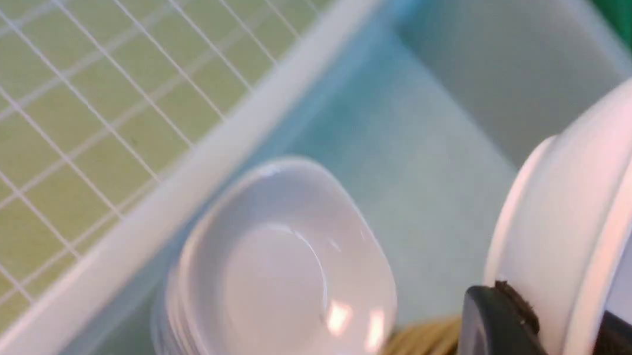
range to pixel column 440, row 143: 53.6 cm
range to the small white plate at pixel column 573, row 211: 10.1 cm
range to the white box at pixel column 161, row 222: 24.5 cm
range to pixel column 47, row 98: 38.9 cm
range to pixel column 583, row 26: 45.7 cm
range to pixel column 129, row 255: 23.4 cm
